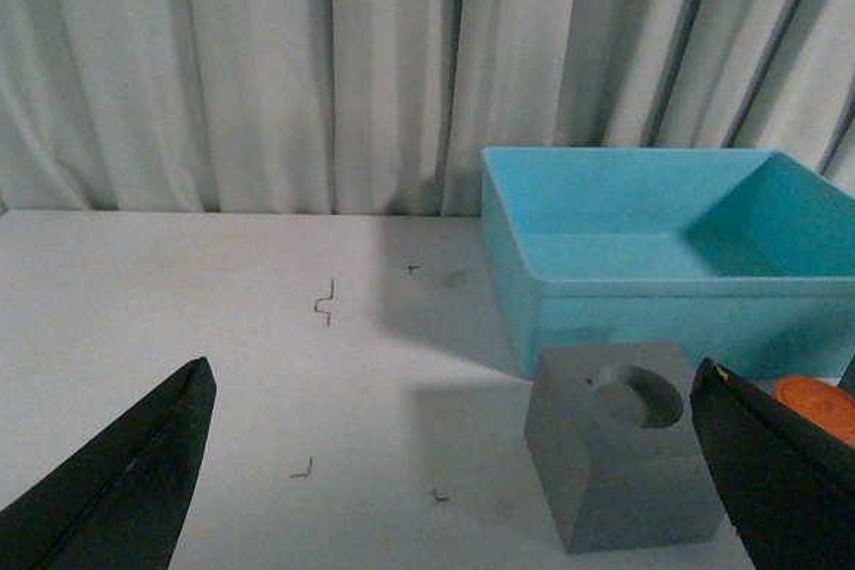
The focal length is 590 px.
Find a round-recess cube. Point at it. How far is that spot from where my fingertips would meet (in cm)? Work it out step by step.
Where the fingertips would meet: at (439, 365), depth: about 10.2 cm
Round-recess cube: at (631, 461), depth: about 29.9 cm
Ahead = object depth - fingertip depth = 29.9 - 10.2 = 19.7 cm
Right of the fingertips: about 11.6 cm
Down from the fingertips: about 9.1 cm
Distance = sqrt(ahead^2 + right^2 + down^2) = sqrt(19.7^2 + 11.6^2 + 9.1^2) = 24.6 cm
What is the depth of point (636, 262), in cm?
60.3
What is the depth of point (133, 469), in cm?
7.4
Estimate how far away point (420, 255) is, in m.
0.612
